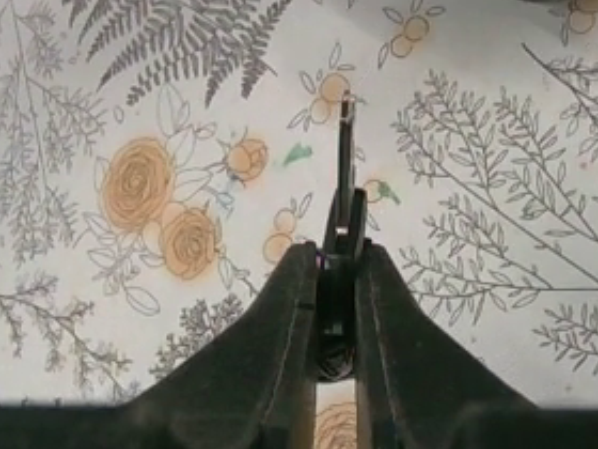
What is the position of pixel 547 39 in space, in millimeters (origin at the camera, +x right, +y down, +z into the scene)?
(79, -58, 257)

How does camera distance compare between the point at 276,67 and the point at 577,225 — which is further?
the point at 276,67

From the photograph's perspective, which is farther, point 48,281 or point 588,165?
point 48,281

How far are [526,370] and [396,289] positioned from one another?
0.14 meters

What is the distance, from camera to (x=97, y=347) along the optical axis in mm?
344

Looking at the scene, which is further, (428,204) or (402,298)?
(428,204)

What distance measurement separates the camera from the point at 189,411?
0.256 ft

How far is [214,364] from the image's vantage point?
0.09m

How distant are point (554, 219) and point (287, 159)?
0.10 metres

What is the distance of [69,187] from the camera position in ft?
1.22

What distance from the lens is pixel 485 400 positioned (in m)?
0.08

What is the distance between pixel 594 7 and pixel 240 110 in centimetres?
13.8

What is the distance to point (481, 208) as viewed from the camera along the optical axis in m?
0.26

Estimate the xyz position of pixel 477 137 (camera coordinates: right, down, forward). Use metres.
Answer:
(0.057, -0.028, 0.265)

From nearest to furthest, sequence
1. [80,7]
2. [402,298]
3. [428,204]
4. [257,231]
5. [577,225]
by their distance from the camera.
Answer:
[402,298] < [577,225] < [428,204] < [257,231] < [80,7]

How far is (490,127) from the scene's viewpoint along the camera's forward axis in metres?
0.26

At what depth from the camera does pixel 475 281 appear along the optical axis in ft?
0.84

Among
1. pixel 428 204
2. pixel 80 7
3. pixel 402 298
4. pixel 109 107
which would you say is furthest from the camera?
pixel 80 7

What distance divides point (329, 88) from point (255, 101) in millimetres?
34

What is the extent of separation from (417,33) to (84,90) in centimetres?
16.7

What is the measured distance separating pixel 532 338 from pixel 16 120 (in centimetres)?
27.1

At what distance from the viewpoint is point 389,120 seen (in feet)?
0.94

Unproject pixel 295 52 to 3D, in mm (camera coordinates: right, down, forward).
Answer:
(-1, -65, 315)
